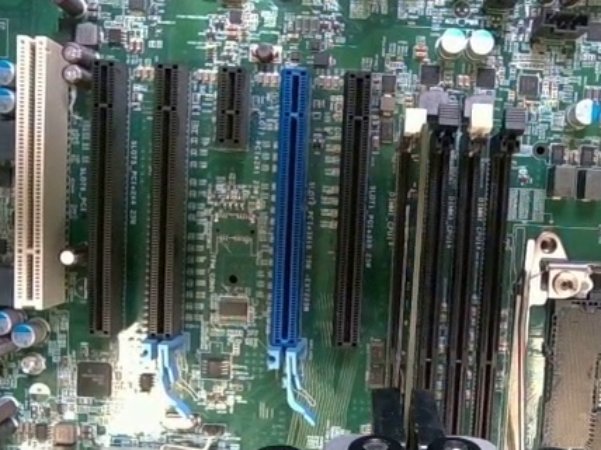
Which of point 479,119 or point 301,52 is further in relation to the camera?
point 301,52

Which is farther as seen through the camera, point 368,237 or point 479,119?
point 368,237

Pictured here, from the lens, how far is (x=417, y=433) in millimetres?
121

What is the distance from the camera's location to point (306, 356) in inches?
7.45

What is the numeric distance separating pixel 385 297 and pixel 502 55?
0.091 metres

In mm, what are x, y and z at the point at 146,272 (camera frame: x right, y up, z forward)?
(-51, -16, 192)

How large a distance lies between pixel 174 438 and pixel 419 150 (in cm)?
12.9

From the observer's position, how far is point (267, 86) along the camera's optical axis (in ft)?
0.618

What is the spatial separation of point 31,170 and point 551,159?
6.62 inches

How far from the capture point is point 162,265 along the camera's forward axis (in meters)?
0.185

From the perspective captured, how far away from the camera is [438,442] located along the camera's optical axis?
4.40 inches

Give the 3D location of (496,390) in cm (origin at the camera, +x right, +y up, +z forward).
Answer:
(6.8, -5.7, 18.3)

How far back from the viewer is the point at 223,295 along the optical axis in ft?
0.628

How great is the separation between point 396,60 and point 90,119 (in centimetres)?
10.2

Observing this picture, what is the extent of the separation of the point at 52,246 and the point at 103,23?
7.5 cm

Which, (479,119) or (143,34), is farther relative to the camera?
(143,34)

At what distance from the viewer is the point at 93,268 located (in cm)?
18.4

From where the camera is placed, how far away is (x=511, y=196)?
0.596ft

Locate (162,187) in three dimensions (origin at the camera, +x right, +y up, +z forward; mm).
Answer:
(-44, 12, 184)

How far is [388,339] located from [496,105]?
0.286 feet

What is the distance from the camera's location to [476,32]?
0.572ft
